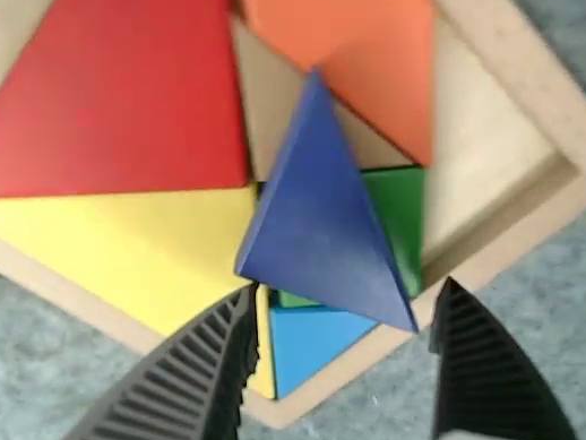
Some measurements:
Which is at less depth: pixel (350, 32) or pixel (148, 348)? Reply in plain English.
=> Pixel (350, 32) is closest.
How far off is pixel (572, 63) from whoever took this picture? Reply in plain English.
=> The camera is 10.2cm from pixel (572, 63).
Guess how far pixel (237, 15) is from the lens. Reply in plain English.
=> Maybe 9.0cm.
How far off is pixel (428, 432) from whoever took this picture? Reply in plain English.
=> Estimated at 16.0cm.
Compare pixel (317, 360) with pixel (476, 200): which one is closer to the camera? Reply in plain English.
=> Pixel (476, 200).
